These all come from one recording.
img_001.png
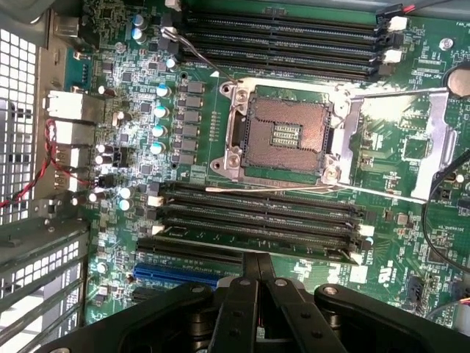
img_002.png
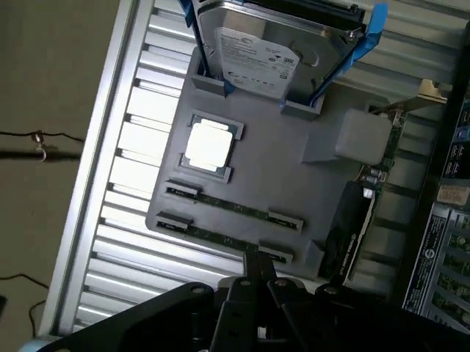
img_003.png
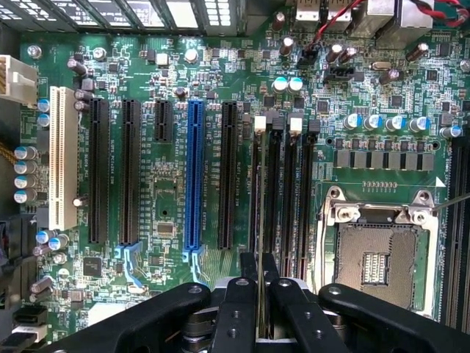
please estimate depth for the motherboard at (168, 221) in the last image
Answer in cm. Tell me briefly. That's 18.6 centimeters.
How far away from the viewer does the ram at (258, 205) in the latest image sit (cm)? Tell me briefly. The ram at (258, 205) in the latest image sits about 18.2 centimeters away.
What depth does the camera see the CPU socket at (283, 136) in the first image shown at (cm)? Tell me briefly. Its depth is about 20.9 centimeters.
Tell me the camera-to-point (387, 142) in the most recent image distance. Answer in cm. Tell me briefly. The camera is 17.9 centimeters from point (387, 142) in the most recent image.
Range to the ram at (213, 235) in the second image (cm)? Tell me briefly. 30.8 centimeters or so.
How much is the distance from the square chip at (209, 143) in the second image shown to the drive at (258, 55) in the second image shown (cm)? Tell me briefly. It's about 11.0 centimeters.
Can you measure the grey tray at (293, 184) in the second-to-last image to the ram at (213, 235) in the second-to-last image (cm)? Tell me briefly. My estimate is 10.1 centimeters.
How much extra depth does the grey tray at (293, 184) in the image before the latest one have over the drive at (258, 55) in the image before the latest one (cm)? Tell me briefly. 9.9 centimeters behind.
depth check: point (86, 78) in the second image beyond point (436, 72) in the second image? Yes
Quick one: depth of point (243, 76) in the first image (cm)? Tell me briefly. 20.8 centimeters or so.
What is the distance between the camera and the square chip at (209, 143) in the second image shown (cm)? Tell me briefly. Its depth is about 29.6 centimeters.
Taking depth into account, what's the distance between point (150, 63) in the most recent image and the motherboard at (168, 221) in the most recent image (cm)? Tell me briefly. The distance is about 10.1 centimeters.
